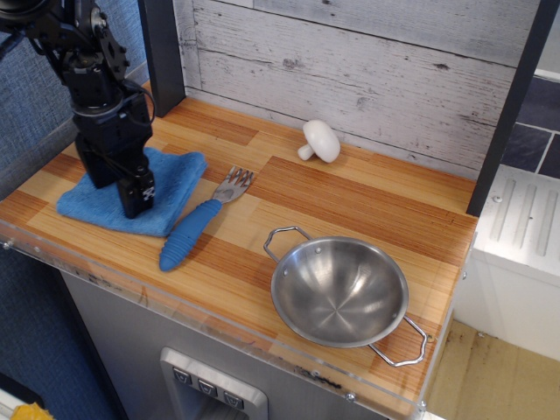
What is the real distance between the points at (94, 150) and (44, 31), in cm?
13.0
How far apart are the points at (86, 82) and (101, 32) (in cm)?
4.5
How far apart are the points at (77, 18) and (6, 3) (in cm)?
5.5
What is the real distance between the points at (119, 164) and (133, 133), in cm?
3.0
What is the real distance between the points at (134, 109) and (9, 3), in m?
0.15
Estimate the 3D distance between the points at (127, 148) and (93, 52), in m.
0.08
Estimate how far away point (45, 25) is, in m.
0.32
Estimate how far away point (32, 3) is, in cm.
28.0
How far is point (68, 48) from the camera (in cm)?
36.1
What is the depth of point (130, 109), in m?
0.43
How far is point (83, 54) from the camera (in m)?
0.39
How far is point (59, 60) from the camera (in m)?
0.39
